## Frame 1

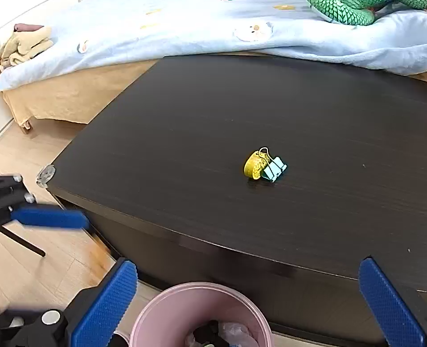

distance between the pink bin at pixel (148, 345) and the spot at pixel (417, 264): 39.6 cm
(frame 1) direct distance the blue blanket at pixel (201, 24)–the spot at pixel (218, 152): 41.8 cm
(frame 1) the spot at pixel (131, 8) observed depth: 117.4 cm
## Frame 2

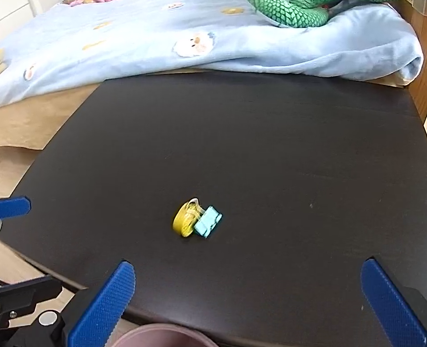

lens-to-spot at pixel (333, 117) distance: 33.1 cm
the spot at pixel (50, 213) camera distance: 30.9 cm
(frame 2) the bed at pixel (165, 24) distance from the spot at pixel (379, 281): 76.1 cm
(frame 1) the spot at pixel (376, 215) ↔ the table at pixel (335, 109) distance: 17.8 cm
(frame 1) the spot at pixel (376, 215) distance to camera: 21.9 cm
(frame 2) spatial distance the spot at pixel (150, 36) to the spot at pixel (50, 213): 44.5 cm
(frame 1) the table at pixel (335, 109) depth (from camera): 34.2 cm
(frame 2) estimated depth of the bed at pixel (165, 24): 66.6 cm
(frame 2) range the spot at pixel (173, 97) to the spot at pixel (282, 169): 23.5 cm
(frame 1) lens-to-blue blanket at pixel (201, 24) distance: 58.0 cm
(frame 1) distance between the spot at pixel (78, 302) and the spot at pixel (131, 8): 145.5 cm
